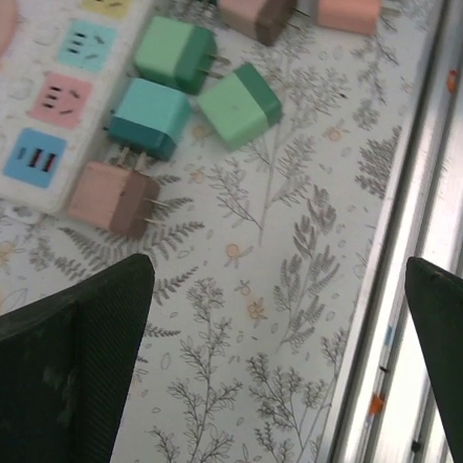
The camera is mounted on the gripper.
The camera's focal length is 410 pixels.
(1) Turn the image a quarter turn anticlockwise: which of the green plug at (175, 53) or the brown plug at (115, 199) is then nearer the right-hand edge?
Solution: The brown plug.
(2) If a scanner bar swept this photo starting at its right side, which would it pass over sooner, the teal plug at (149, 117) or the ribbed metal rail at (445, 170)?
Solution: The ribbed metal rail.
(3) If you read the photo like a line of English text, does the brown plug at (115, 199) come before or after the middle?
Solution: Before.
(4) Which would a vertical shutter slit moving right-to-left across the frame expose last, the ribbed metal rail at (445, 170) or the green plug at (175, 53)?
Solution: The green plug.
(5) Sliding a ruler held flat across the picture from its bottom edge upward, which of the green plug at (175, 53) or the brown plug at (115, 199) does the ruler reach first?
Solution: The brown plug.
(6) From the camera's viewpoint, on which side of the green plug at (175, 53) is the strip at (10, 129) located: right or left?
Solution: Left.
